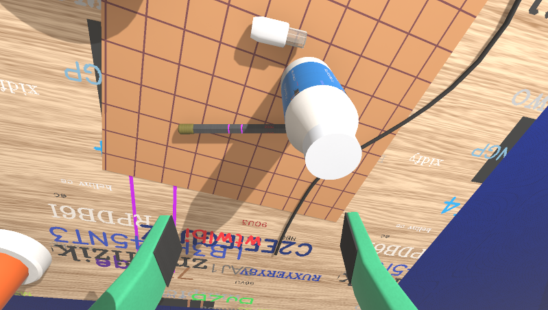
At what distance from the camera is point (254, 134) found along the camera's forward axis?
262 millimetres

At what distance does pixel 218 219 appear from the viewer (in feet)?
1.08

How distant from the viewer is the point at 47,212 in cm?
31.7

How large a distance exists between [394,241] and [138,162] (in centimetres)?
33.6

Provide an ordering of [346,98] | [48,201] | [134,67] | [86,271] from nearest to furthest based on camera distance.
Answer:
[346,98] < [134,67] < [48,201] < [86,271]

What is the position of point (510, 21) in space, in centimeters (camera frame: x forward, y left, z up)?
(20.8, -19.0, 10.7)

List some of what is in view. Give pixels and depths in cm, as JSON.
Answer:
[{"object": "bottle", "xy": [320, 118], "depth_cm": 14.6}, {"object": "plug", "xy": [276, 33], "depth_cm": 19.6}, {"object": "pencil", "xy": [230, 128], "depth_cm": 24.7}]

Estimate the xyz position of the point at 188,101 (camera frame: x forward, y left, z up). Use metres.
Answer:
(0.241, 0.076, 0.049)

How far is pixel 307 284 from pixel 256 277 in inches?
3.22

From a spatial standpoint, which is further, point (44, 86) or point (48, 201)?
point (48, 201)

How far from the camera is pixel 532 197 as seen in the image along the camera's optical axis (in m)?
1.59

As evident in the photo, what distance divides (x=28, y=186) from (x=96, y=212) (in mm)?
70

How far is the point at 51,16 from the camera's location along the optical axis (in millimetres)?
201

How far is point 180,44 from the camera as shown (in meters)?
0.21

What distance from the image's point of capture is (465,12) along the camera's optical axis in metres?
0.20

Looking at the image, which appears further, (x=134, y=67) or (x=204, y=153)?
(x=204, y=153)

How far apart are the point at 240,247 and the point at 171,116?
204 mm

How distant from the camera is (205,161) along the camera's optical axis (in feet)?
0.91
